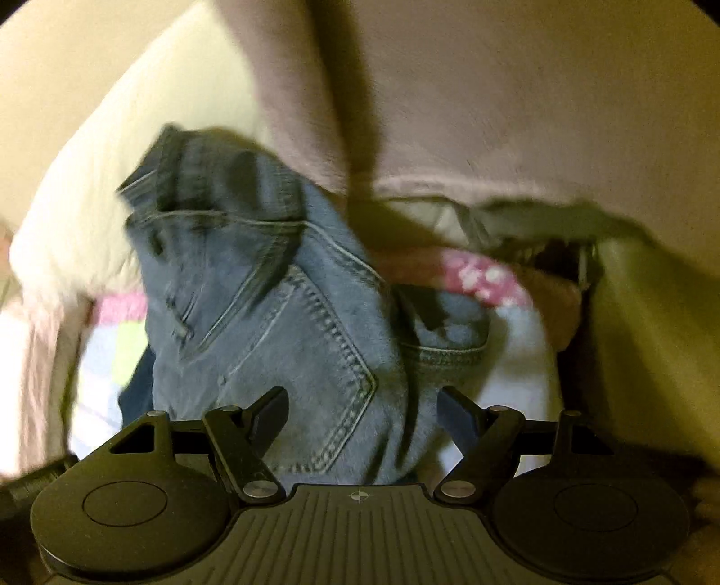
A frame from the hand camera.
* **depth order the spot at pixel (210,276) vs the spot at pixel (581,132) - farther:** the spot at pixel (210,276)
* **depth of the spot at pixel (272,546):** 4 cm
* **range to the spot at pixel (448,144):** 16 cm
